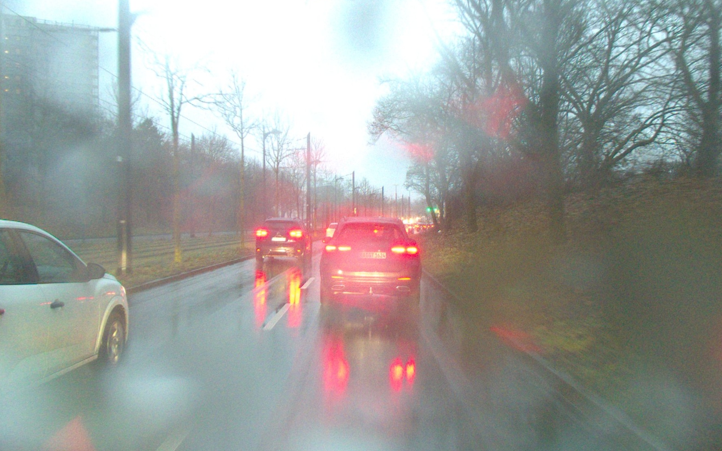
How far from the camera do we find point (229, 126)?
3141 cm

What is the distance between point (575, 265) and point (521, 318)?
330 cm

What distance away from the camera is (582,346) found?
7098 millimetres

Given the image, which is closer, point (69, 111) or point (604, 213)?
point (604, 213)

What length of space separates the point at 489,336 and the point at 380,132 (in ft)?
101

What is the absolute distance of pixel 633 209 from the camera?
14.6 meters

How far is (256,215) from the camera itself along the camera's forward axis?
23896 mm

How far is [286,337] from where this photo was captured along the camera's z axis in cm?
1089

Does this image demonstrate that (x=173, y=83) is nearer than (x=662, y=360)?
No

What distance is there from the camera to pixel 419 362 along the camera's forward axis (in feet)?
36.3

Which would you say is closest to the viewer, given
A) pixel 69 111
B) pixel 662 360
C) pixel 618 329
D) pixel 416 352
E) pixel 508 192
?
pixel 662 360

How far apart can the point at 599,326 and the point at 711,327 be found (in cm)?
148

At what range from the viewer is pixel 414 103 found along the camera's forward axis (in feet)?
93.9

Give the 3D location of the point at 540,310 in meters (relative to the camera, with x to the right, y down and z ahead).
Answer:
(2.63, 1.18, 9.61)

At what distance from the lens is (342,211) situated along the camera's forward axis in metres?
11.3

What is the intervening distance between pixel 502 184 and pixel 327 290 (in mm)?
23220

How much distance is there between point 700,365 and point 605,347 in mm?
1249

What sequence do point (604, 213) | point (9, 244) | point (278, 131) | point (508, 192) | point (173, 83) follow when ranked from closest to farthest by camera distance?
point (9, 244)
point (604, 213)
point (173, 83)
point (508, 192)
point (278, 131)

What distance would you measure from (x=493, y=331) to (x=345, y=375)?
2757mm

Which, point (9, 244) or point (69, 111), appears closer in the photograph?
point (9, 244)

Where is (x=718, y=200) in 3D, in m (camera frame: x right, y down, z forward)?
(5.97, -0.39, 10.93)

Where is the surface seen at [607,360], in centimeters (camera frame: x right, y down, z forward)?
(242, 126, 642)

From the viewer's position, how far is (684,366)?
5707 mm
